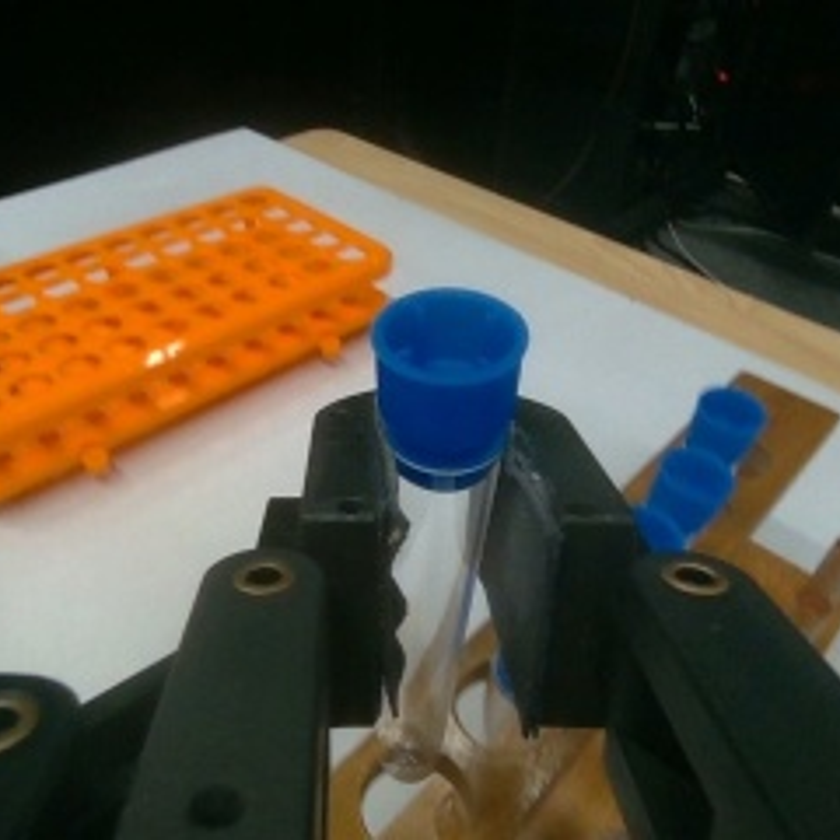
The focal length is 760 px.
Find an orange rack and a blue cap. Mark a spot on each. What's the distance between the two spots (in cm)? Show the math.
Orange rack: pixel (64, 351), depth ≈ 33.8 cm
Blue cap: pixel (449, 341), depth ≈ 7.2 cm
Difference in the image plane ≈ 14.1 cm
Depth difference = 33.8 - 7.2 = 26.6 cm
Straight-line distance = sqrt(difference in the image plane^2 + depth difference^2) = sqrt(14.1^2 + 26.6^2) = 30.1 cm
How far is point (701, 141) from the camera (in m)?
1.88
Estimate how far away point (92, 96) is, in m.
1.24
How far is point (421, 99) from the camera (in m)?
1.70
